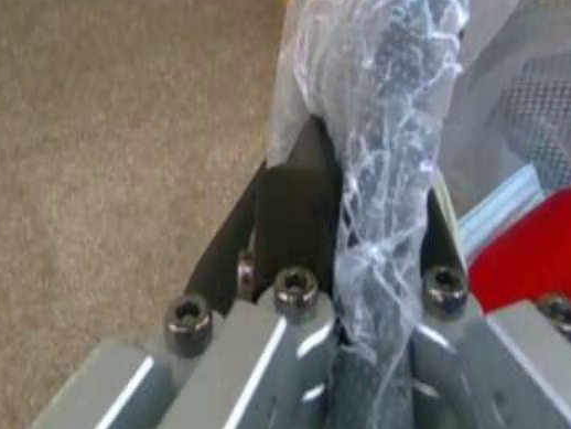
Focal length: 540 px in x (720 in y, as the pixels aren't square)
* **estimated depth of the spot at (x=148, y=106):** 21.9 inches
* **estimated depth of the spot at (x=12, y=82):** 20.9 inches
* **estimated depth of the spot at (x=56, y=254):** 18.5 inches
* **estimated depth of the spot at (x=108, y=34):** 23.0 inches
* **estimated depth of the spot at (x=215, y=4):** 25.2 inches
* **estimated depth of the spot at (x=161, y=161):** 21.0 inches
